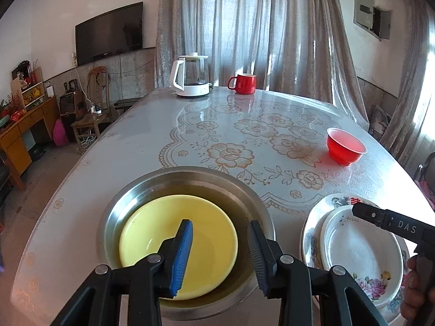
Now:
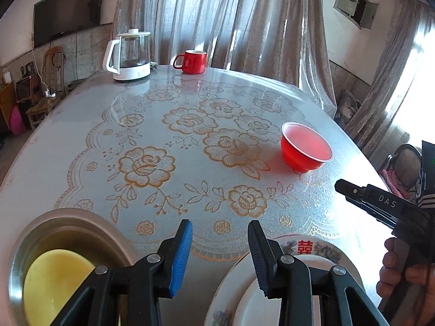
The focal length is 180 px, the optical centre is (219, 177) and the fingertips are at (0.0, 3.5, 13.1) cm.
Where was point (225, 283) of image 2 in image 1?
[308, 223]
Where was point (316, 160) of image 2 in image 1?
[356, 152]
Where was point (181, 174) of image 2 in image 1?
[259, 161]
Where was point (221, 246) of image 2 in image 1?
[297, 205]
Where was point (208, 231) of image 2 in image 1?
[286, 196]
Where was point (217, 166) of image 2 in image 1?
[284, 158]
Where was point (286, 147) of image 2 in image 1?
[331, 144]
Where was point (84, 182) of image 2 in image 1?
[179, 162]
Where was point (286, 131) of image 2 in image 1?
[330, 133]
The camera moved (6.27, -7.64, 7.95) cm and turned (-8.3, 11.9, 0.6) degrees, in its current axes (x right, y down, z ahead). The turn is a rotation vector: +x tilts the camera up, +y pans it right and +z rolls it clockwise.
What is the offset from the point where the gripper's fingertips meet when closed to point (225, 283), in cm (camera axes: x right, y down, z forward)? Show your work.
In image 1: (308, 223)
Lens distortion: too large to triangulate
Depth ~ 13.3 cm
Right of the camera ~ 0.6 cm
Down from the camera ~ 9.1 cm
Offset = (right, down, depth) - fingertips = (0.6, 9.1, 13.3) - (0.0, 3.5, 13.1) = (0.6, 5.6, 0.2) cm
Between the fingers? no
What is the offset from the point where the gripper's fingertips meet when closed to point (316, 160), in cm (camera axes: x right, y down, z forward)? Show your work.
In image 1: (356, 152)
Lens distortion: too large to triangulate
Depth ~ 26.6 cm
Right of the camera ~ 16.3 cm
Down from the camera ~ -2.7 cm
Offset = (right, down, depth) - fingertips = (16.3, -2.7, 26.6) - (0.0, 3.5, 13.1) = (16.3, -6.2, 13.5) cm
Between the fingers? no
